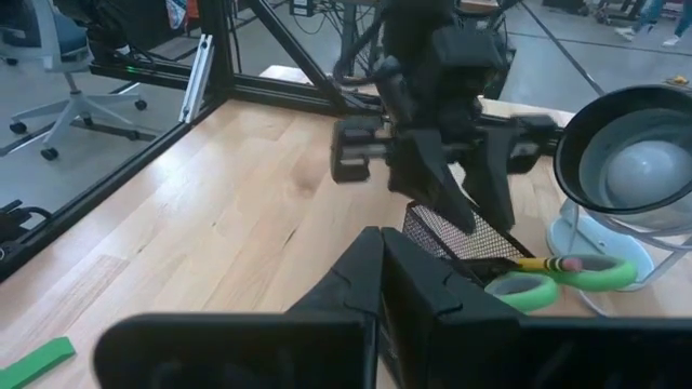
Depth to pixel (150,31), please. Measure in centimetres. Around 318.6 centimetres.
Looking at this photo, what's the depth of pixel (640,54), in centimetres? 394.3 centimetres.
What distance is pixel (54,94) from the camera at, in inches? Somewhere near 101.9 inches.
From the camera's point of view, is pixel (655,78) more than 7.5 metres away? no
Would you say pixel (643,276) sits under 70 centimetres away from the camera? yes
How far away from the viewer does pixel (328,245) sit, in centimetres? It's roughly 38.1 centimetres from the lens.
